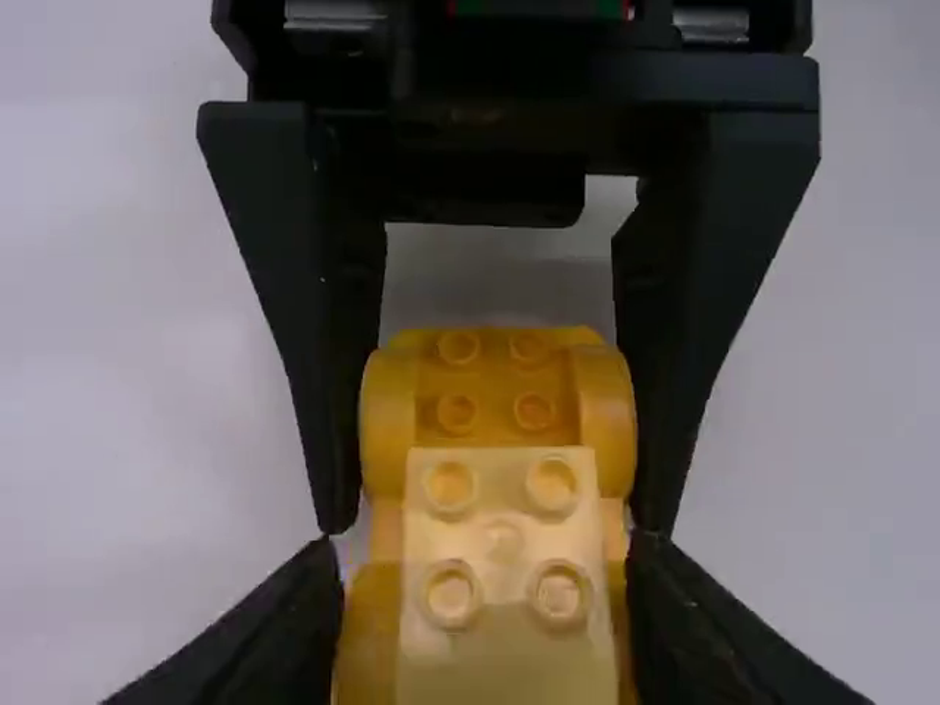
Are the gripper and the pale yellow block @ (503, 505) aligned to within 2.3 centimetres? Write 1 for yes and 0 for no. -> 1
